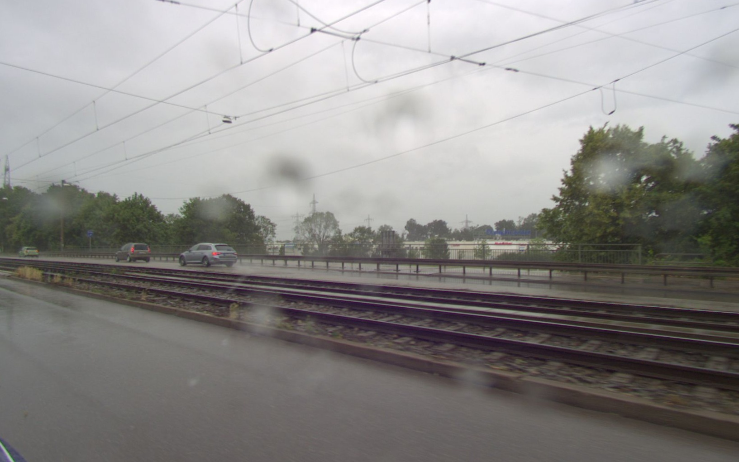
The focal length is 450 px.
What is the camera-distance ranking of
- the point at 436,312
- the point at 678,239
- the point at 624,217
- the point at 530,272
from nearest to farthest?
the point at 436,312, the point at 530,272, the point at 624,217, the point at 678,239

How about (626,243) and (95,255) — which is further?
(95,255)

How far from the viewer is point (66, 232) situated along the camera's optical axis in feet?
245

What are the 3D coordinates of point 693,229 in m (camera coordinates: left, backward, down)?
(-14.84, -20.68, -0.05)

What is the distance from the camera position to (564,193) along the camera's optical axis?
25.8m

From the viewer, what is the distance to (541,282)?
1893 centimetres

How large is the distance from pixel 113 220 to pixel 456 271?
62805mm

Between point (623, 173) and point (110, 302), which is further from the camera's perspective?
point (623, 173)

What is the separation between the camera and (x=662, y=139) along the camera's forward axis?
22.1 meters

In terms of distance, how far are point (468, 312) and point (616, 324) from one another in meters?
2.70

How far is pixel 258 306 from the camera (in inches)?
432

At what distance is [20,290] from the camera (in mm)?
17926

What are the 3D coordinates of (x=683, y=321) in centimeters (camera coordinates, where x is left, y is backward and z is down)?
(-555, -797, 155)

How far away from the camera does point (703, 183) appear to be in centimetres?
2061

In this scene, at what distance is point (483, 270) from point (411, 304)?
35.7 feet

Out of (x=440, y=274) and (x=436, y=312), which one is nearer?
(x=436, y=312)

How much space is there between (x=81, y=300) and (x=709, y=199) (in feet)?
78.8

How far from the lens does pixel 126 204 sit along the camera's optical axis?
7187 cm

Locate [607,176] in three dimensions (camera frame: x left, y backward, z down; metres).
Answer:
(-12.66, -24.05, -2.79)

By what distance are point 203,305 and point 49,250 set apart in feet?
282

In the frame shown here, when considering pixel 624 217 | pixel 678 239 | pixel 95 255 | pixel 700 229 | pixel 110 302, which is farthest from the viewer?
pixel 95 255

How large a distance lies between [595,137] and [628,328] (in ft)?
64.2

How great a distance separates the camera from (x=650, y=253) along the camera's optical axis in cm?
2209
